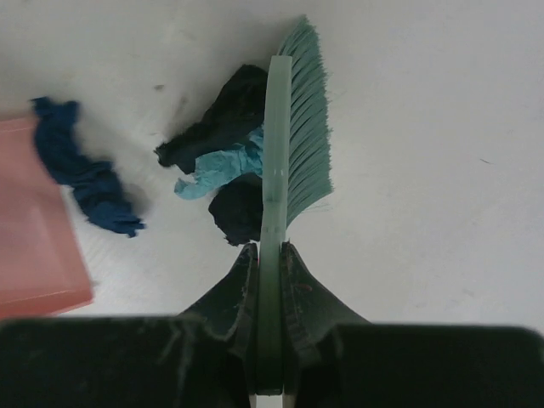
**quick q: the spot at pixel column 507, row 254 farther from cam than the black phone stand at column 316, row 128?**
I don't see a black phone stand.

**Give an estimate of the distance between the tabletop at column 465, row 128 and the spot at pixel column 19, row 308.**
Roughly 14.3 inches.

